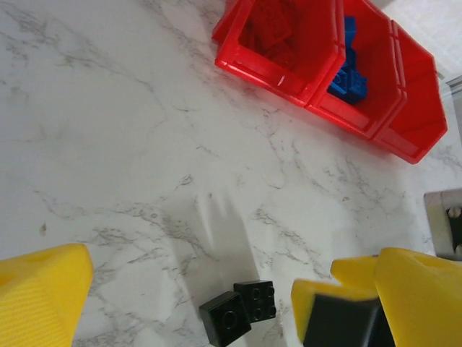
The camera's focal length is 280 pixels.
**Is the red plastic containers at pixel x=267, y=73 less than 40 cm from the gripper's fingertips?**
yes

